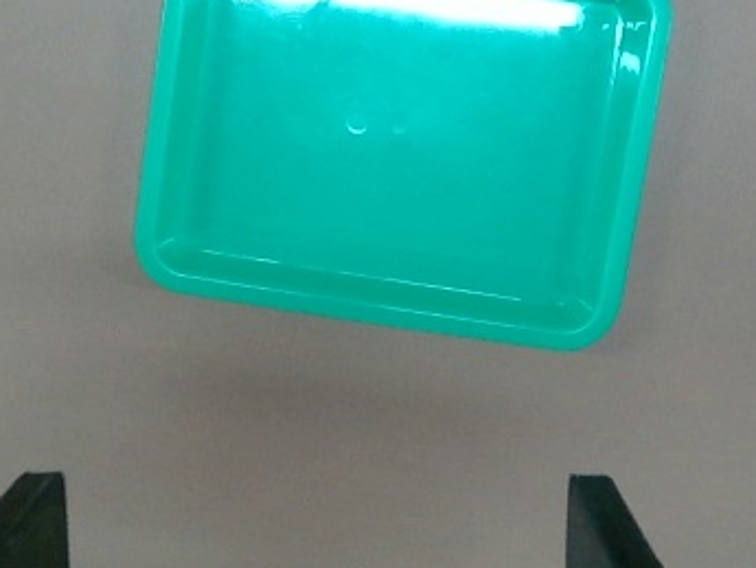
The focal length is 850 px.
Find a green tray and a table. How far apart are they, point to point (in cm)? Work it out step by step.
Green tray: pixel (397, 121), depth ≈ 58.8 cm
Table: pixel (321, 558), depth ≈ 62.0 cm
Difference in the image plane ≈ 32.2 cm
Depth difference = 62.0 - 58.8 = 3.2 cm
Distance = √(difference in the image plane² + depth difference²) = √(32.2² + 3.2²) = 32.4 cm
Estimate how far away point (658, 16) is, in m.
0.55
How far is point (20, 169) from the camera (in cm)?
59.2
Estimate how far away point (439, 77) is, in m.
0.58
